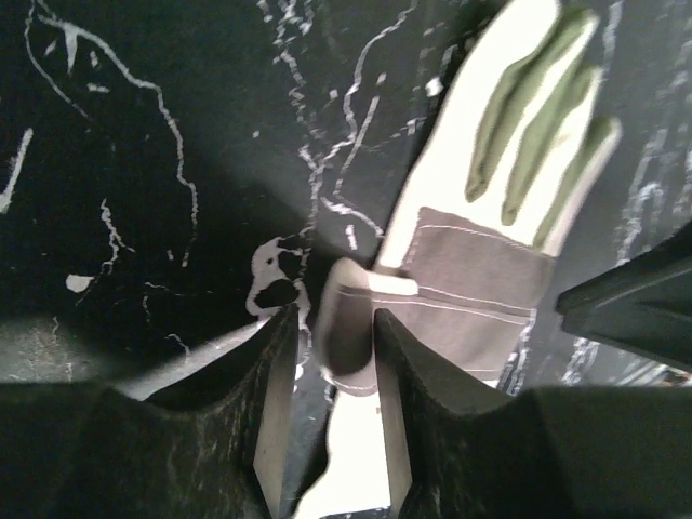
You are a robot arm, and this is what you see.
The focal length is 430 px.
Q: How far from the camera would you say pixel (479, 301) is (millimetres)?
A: Approx. 207mm
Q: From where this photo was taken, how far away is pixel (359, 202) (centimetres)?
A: Approx. 15.8cm
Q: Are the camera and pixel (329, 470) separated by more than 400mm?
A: Nope
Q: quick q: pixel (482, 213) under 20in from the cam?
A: Yep
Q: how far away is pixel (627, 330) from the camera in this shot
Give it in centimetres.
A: Approx. 21.0cm
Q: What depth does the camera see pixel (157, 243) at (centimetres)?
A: Approx. 12.1cm
